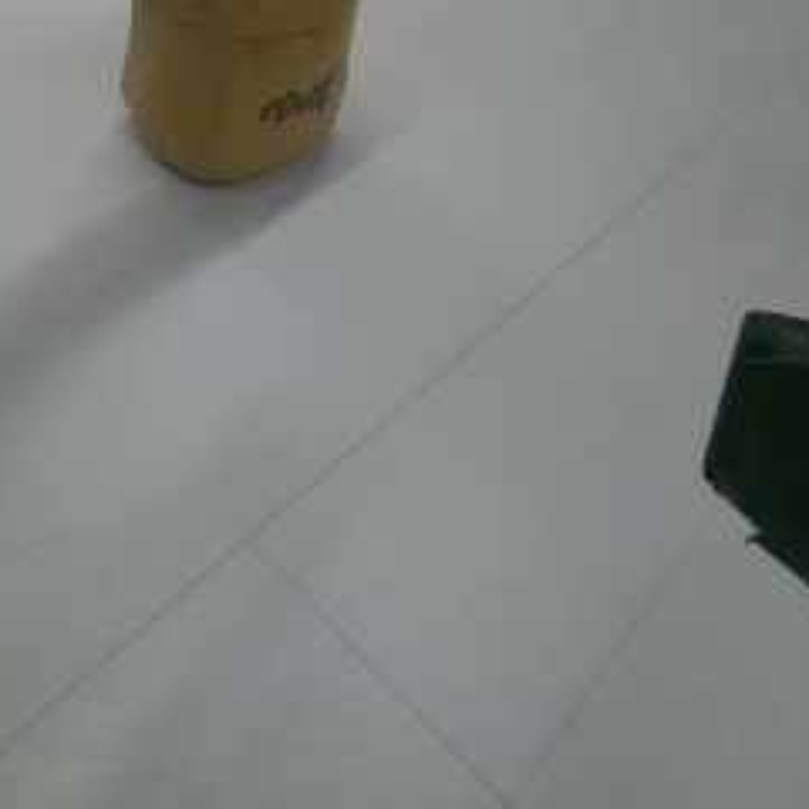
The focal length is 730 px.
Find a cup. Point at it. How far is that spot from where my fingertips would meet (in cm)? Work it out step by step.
Where the fingertips would meet: at (332, 373), depth ≈ 10.8 cm
Cup: at (241, 82), depth ≈ 24.0 cm
Forward = object depth - fingertip depth = 24.0 - 10.8 = 13.2 cm
Right of the fingertips ≈ -2.4 cm
Down from the fingertips ≈ -10.2 cm
Total distance = √(forward² + right² + down²) = √(13.2² + (-2.4)² + (-10.2)²) = 16.9 cm
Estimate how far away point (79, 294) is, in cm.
24.1
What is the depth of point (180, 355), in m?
0.235
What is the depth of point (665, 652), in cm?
20.4
